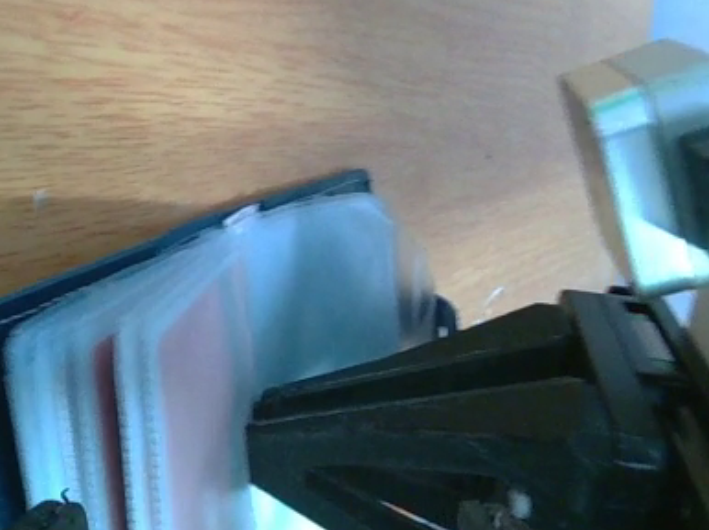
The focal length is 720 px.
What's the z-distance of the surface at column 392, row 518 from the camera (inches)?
It's 6.7 inches away.

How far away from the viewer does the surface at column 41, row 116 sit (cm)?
12.0 centimetres or so.

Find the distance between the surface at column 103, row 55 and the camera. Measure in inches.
Maybe 5.2 inches.

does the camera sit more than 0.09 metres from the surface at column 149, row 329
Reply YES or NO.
YES

